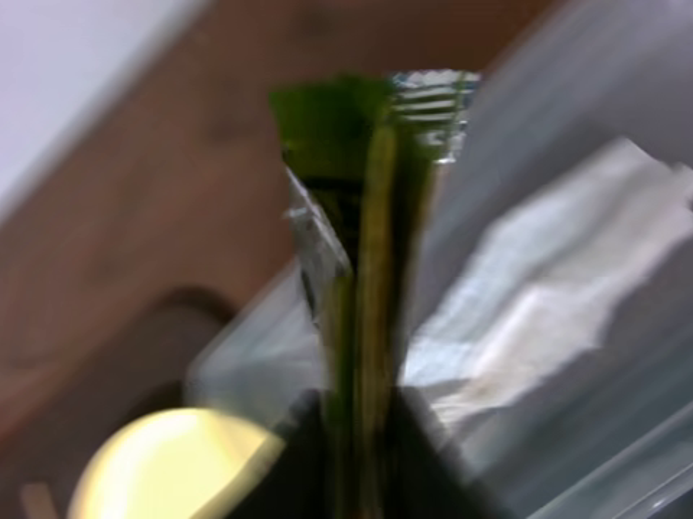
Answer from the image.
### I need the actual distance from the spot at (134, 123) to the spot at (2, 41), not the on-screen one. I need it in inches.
around 3.6 inches

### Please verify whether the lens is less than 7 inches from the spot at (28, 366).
no

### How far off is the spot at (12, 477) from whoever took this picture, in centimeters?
around 35.6 centimeters

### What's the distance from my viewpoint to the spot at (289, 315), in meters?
around 0.296 meters

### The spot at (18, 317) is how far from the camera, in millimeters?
around 376 millimeters

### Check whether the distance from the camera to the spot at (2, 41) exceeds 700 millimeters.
no

